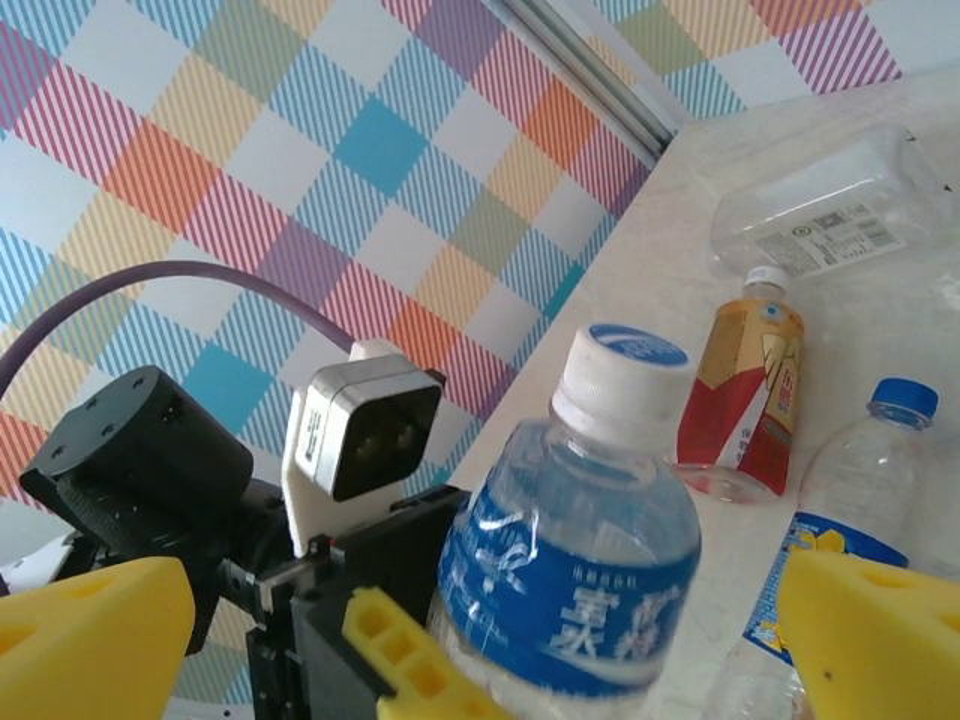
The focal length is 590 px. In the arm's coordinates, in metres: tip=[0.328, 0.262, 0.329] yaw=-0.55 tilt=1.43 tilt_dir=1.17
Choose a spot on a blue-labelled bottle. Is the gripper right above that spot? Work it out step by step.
Blue-labelled bottle: at (567, 561)
Where the gripper would land: below the picture
Offset right in the picture ≈ -0.011 m
Offset up in the picture ≈ 0.025 m
Picture right, in the arm's axes = (cos(yaw), sin(yaw)) = (cos(-0.55), sin(-0.55)) = (0.853, -0.523)
Picture up, in the arm's axes = (-sin(yaw), cos(yaw)) = (0.523, 0.853)
Move = offset right × picture right + offset up × picture up = -0.011 × (0.853, -0.523) + 0.025 × (0.523, 0.853) = (0.004, 0.027) m
Goal = tip + move = (0.328, 0.262) + (0.004, 0.027) = (0.332, 0.289) m
Length of the move = √(0.004² + 0.027²) = 0.027 m
Lined up (within 0.02 m)? 0.027 ≥ 0.02, so no
